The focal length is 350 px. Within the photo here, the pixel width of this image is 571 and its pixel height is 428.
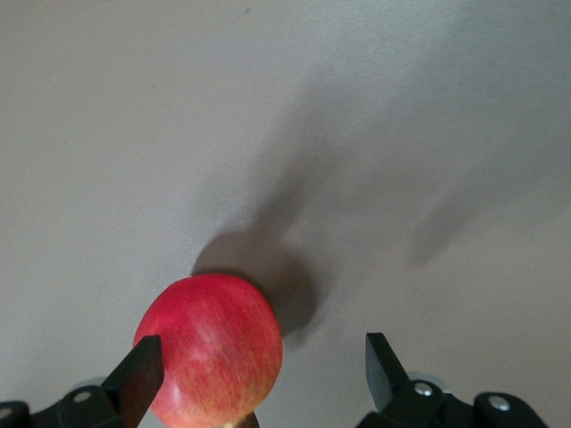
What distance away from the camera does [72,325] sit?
9.37 inches

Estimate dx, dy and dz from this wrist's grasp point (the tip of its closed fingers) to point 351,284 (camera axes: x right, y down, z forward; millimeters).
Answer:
(46, -21, 31)

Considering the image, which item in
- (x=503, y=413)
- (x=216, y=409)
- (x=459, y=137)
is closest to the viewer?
(x=503, y=413)

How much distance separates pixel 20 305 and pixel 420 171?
277mm

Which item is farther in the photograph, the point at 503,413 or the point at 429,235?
the point at 429,235

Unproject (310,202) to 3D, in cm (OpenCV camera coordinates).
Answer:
(1.2, -0.7, 18.7)

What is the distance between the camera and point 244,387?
0.15 metres

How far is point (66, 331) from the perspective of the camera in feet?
0.79

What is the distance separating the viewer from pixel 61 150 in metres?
0.20

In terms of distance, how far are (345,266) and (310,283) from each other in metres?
0.02

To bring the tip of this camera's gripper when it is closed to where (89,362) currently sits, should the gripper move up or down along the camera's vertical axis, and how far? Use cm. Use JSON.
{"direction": "down", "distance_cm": 4.5}

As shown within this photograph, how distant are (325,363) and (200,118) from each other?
16.1 centimetres

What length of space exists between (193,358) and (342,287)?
0.09 meters

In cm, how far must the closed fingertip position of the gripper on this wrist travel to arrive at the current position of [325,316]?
5.1

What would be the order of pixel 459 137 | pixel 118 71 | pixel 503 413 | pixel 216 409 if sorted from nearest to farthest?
pixel 503 413, pixel 216 409, pixel 459 137, pixel 118 71

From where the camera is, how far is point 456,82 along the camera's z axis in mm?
159

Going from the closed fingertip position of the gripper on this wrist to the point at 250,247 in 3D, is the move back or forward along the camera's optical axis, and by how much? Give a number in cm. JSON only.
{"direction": "forward", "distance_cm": 3.6}

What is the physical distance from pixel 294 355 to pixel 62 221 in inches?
6.67

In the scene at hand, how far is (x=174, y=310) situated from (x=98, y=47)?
0.478 ft

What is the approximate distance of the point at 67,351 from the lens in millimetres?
245

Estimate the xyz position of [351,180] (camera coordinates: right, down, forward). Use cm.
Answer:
(3.3, -1.8, 18.0)

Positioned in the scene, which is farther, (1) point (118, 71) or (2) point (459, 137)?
(1) point (118, 71)

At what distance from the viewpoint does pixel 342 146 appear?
0.578 ft

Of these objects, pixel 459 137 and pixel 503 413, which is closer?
pixel 503 413

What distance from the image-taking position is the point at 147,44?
0.18m

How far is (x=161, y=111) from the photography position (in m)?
0.19

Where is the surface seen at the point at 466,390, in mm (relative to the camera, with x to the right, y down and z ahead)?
(104, 102, 199)
